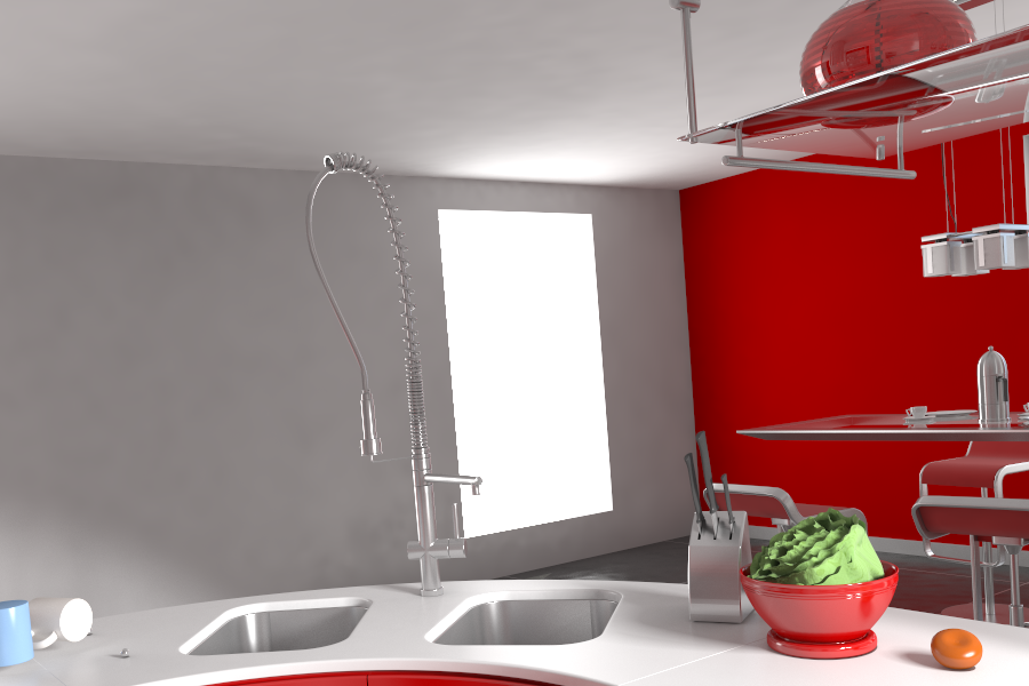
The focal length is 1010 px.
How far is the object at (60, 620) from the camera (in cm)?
189.5
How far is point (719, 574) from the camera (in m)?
1.736
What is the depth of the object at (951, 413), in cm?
432.8
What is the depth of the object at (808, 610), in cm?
154.8
